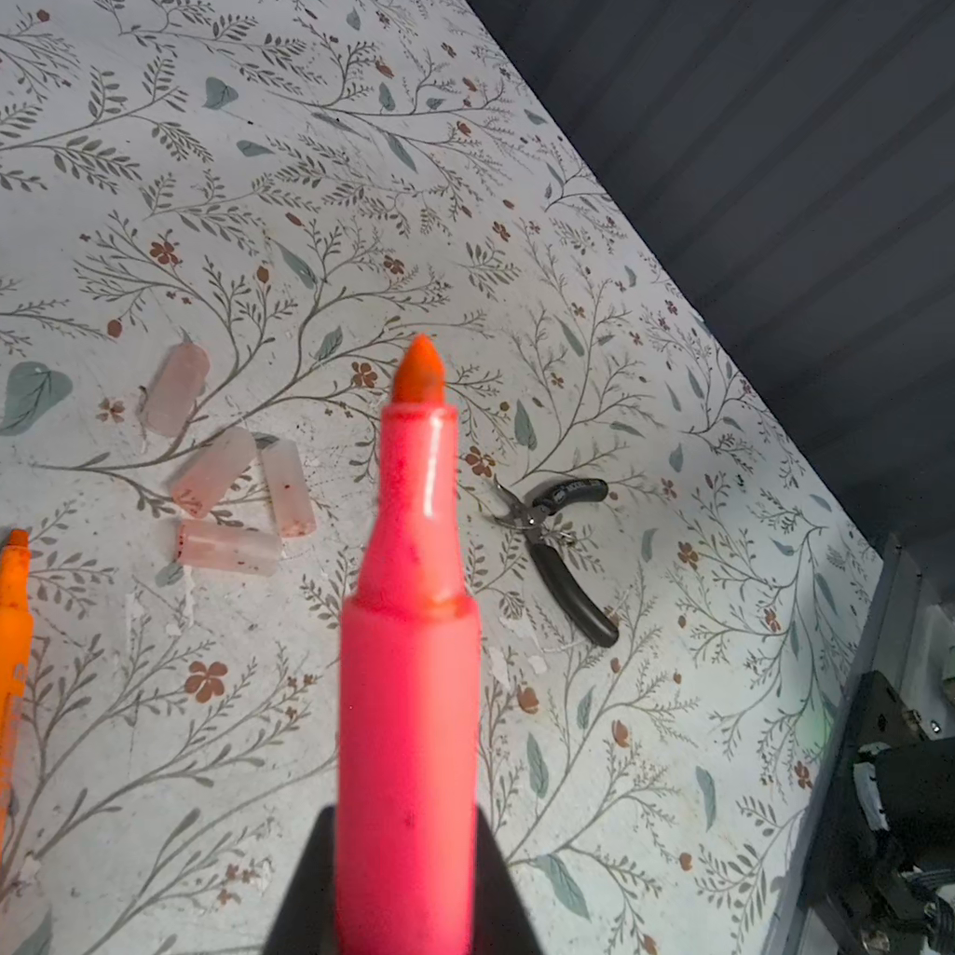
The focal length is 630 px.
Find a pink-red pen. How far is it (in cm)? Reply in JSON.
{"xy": [391, 674], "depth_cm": 5.8}
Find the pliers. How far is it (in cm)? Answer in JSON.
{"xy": [572, 491], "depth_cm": 34.6}
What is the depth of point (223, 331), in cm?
27.9
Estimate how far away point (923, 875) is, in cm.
33.7
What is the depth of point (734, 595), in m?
0.40
